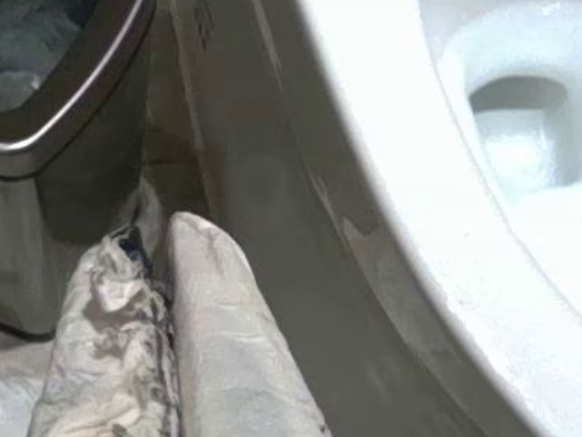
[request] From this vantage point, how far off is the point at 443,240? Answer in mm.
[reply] It's roughly 392 millimeters from the lens.
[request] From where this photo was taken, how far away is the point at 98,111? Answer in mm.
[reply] The point at 98,111 sits about 573 millimeters away.
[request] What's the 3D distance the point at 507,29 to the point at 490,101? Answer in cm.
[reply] That's roughly 4.7 centimeters.
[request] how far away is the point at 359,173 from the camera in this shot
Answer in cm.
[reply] About 40.5 centimeters.
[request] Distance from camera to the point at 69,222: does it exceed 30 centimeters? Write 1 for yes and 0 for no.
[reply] 1
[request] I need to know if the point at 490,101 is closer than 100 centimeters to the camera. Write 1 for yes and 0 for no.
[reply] 1
